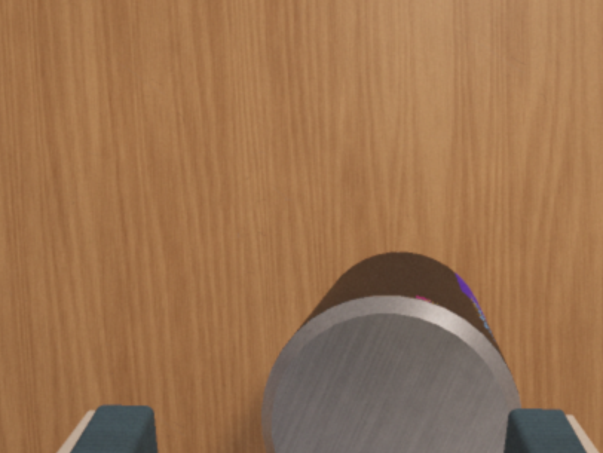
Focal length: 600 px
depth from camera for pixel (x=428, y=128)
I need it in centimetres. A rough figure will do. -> 26 centimetres
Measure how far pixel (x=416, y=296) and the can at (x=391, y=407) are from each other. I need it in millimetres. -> 31 millimetres
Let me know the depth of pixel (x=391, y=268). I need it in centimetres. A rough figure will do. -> 22 centimetres
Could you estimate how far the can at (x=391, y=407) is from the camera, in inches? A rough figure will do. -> 6 inches
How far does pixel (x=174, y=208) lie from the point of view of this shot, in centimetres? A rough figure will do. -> 29 centimetres
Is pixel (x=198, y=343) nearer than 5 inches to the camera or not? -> no
